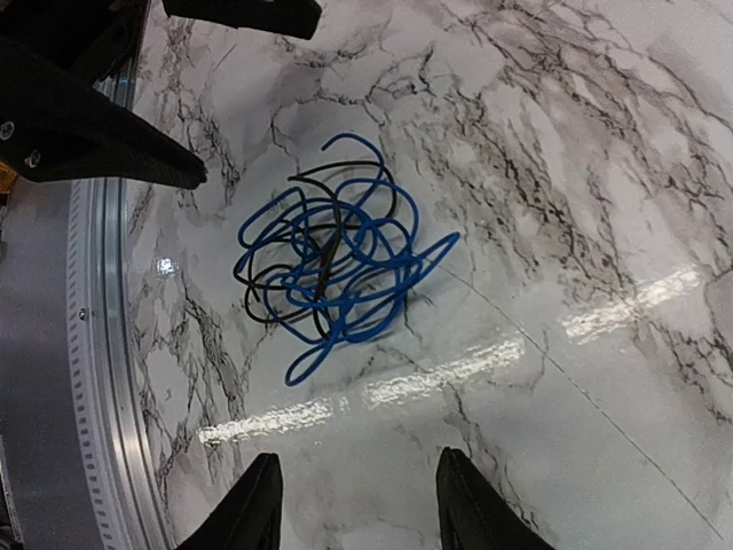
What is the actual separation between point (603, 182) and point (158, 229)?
26.1 centimetres

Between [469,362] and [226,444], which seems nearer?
[469,362]

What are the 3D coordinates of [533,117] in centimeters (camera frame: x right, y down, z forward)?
(7.5, -6.6, 14.8)

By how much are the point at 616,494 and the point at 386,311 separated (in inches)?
4.70

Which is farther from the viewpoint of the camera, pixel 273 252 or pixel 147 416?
pixel 147 416

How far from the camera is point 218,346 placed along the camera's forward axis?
0.203m

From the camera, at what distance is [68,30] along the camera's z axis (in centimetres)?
9.9

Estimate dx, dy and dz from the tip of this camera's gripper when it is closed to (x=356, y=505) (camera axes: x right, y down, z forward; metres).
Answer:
(-0.001, 0.050, 0.058)

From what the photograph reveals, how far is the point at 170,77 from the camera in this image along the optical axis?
0.294 meters

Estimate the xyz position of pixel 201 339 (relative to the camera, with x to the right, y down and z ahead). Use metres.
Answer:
(-0.088, 0.038, 0.210)

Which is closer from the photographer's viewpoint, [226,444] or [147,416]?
[226,444]

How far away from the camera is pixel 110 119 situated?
0.261ft

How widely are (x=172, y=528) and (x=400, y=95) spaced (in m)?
0.290

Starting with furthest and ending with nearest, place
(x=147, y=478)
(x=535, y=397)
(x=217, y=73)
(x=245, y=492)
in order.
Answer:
(x=217, y=73)
(x=147, y=478)
(x=535, y=397)
(x=245, y=492)

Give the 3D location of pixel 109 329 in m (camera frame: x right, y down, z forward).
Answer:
(-0.192, 0.045, 0.262)

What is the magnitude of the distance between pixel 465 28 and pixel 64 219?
1.402 ft

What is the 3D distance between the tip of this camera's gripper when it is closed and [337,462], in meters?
0.074

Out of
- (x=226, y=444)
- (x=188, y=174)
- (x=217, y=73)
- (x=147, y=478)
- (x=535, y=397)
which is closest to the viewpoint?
(x=188, y=174)

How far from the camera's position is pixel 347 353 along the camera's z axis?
0.167 metres

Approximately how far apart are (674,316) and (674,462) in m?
0.054

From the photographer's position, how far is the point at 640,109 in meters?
0.126

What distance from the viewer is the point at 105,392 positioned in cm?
25.4

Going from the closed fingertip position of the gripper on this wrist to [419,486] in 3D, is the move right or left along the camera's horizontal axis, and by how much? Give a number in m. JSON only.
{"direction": "right", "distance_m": 0.024}

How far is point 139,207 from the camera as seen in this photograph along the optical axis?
0.268m

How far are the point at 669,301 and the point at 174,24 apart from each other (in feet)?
1.490

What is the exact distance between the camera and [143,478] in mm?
220

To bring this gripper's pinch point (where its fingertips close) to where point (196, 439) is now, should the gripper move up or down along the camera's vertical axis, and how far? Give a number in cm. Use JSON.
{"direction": "down", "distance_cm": 4.4}
